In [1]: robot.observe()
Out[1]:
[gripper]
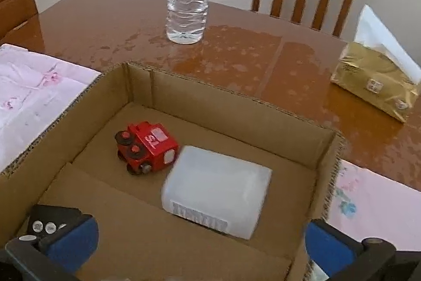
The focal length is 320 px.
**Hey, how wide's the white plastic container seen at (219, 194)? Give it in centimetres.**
8.4 centimetres

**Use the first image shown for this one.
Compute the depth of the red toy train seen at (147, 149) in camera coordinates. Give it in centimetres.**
30.5 centimetres

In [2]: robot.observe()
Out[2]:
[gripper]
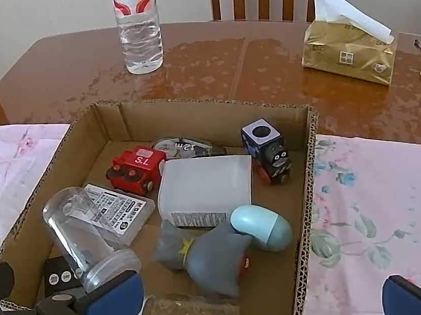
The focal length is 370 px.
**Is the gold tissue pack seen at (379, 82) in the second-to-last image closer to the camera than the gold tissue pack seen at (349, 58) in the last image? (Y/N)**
Y

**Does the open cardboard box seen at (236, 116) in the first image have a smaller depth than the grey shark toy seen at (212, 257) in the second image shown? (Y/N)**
N

